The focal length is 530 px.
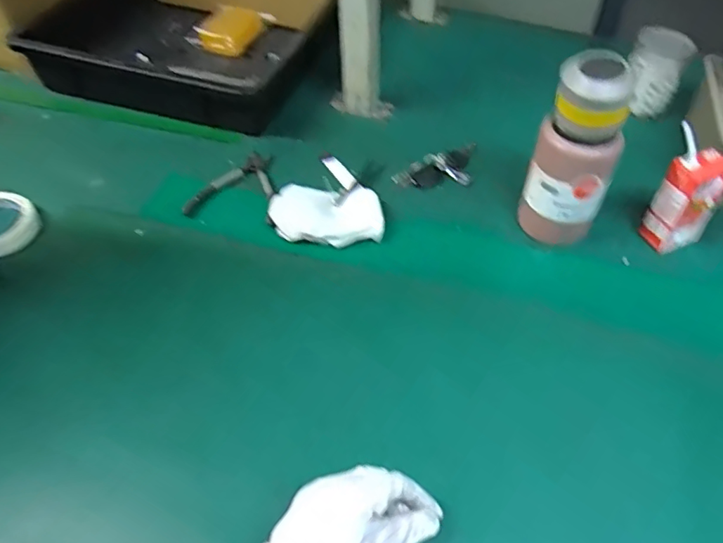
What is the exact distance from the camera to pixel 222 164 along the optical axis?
75.9 cm

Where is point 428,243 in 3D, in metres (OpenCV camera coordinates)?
(0.083, -0.032, 0.636)

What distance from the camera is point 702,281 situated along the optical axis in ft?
1.93

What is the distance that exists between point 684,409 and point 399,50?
749 mm

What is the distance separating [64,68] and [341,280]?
56.4 centimetres

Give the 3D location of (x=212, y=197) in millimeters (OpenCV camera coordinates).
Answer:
(-177, -86, 685)

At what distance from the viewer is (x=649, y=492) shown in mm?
440

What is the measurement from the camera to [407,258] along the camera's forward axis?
623 millimetres

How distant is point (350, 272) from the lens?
0.60 meters

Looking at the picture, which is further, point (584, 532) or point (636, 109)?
point (636, 109)

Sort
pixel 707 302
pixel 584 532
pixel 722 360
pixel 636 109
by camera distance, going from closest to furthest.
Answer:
1. pixel 584 532
2. pixel 722 360
3. pixel 707 302
4. pixel 636 109

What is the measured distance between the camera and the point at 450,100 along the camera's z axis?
0.88 metres

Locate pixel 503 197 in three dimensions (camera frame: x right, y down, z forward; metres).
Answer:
(0.188, -0.095, 0.691)

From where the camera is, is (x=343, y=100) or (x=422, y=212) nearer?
(x=422, y=212)

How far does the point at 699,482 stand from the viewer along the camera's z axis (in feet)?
1.43

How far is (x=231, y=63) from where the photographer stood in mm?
996

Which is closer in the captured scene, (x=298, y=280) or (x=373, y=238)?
(x=298, y=280)

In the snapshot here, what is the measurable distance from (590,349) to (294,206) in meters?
0.38

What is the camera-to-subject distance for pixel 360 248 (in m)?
0.63

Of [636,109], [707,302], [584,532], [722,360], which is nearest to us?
[584,532]

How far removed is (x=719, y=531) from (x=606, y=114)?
15.95 inches

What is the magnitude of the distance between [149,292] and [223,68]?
0.55m

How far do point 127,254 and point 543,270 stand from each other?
46.7 cm
